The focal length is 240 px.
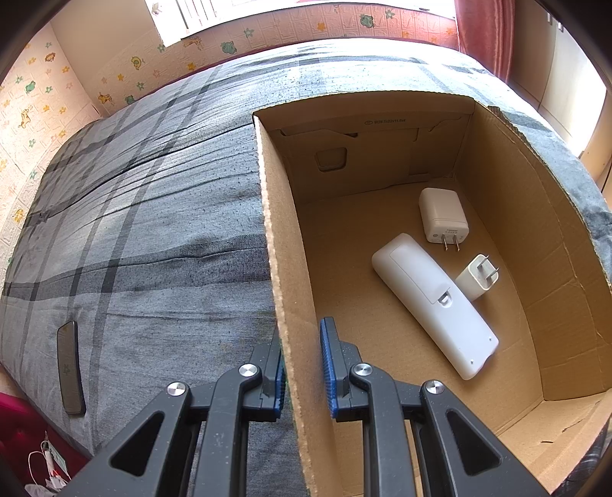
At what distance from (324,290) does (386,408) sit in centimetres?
13.8

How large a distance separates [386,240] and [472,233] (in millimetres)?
99

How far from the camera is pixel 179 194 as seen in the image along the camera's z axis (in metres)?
0.301

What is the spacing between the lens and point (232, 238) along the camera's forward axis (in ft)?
0.794

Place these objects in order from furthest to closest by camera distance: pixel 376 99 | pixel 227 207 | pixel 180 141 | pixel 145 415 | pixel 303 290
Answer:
pixel 180 141 → pixel 227 207 → pixel 376 99 → pixel 303 290 → pixel 145 415

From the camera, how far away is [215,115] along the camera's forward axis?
1.327ft

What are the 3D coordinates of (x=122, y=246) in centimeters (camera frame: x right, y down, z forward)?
(-26.6, -2.7, 27.6)

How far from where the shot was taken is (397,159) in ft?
0.680

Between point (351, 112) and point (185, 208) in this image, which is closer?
point (351, 112)

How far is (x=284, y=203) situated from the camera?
12.5 centimetres

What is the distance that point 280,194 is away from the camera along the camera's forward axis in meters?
0.126

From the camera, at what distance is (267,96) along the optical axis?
1.282 feet

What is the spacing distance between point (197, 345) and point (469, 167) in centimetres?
33.5

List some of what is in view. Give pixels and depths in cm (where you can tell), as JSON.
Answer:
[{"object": "grey plaid bedcover", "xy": [153, 229], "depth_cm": 27.9}, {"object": "dark phone-like slab", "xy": [70, 367]}, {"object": "white remote", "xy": [432, 302], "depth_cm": 15.7}, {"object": "cardboard box", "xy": [283, 268], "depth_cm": 9.2}]

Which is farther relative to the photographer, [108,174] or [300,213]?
[108,174]

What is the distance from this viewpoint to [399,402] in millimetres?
60

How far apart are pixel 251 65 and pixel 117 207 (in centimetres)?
55.7

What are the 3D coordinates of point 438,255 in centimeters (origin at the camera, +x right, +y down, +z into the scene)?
(12.6, -0.8, 19.2)
